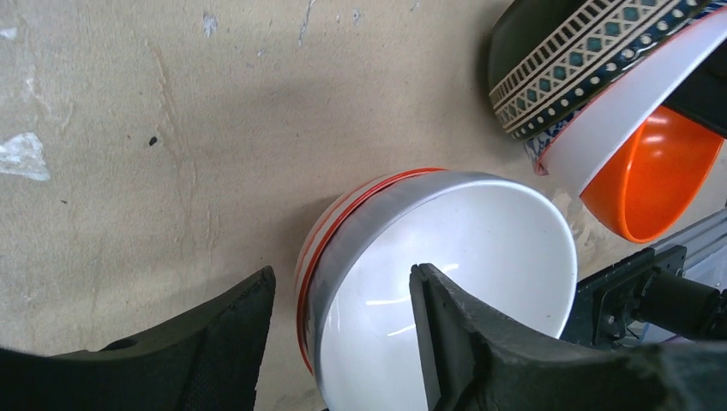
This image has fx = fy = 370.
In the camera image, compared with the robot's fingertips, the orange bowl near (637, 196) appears higher.
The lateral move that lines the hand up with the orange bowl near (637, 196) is 18 cm right.
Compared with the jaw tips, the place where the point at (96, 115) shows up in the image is higher.
